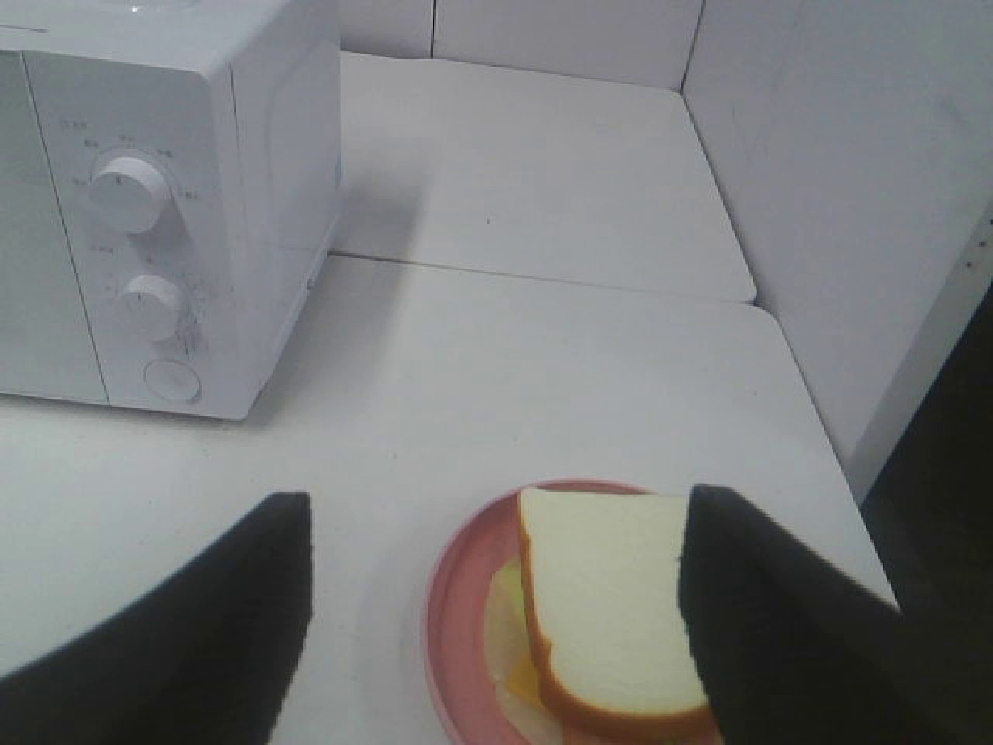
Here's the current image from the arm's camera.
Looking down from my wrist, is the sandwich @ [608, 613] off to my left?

no

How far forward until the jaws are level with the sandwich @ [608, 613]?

20.8 centimeters

